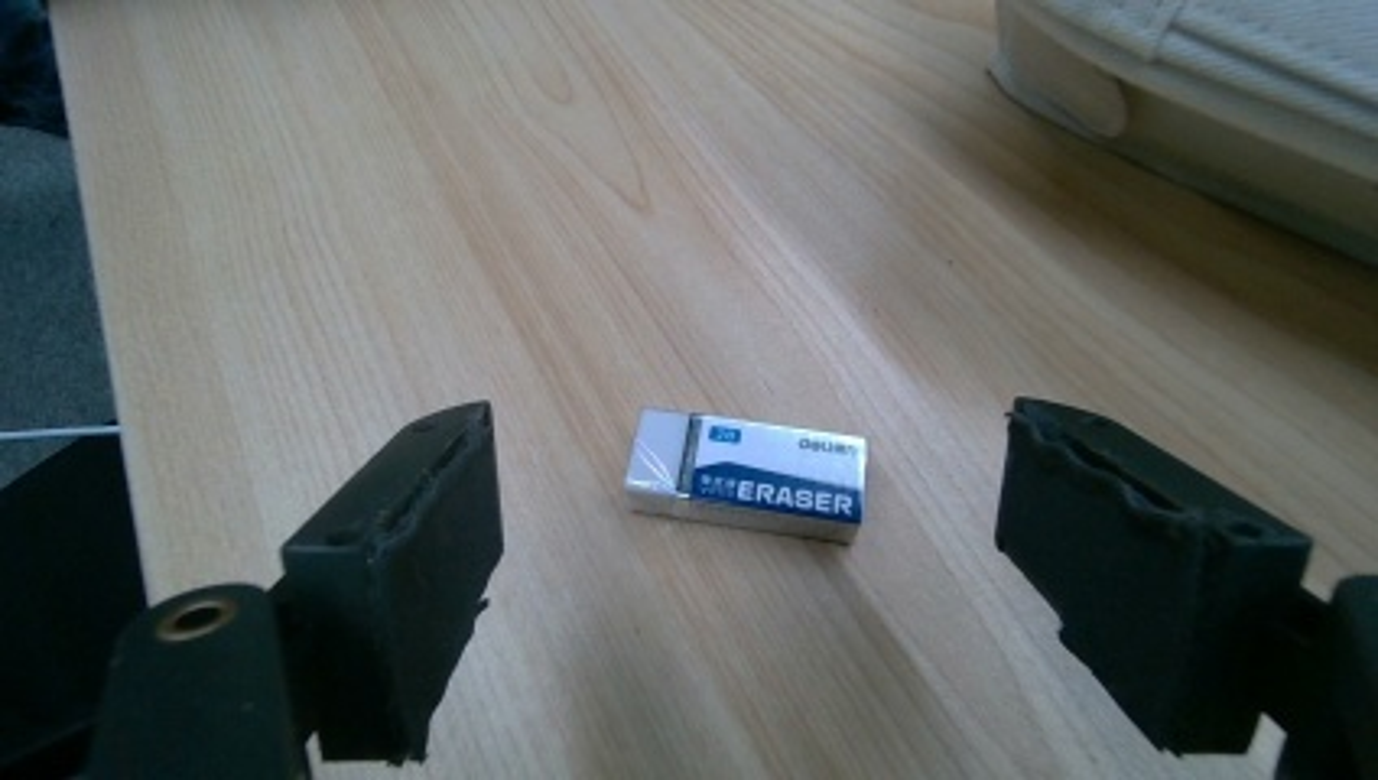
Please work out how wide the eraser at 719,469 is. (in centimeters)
around 1.8 centimeters

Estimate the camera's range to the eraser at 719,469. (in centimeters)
around 12.6 centimeters

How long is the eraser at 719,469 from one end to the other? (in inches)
around 1.6 inches

